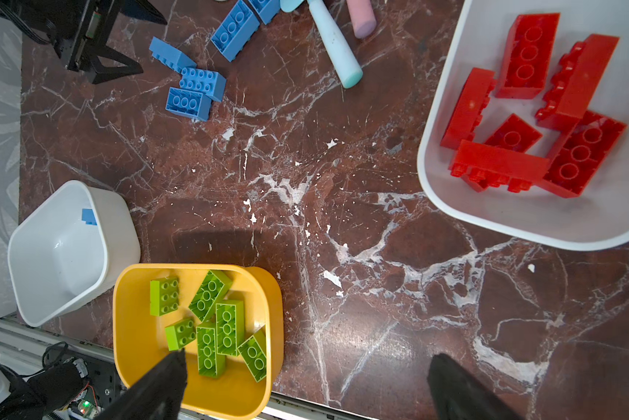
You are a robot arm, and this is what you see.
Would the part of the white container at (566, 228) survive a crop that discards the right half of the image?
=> no
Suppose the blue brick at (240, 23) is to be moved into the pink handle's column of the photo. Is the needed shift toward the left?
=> no
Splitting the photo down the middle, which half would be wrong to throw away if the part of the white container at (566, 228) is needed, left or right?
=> right
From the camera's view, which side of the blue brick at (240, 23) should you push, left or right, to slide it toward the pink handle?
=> left
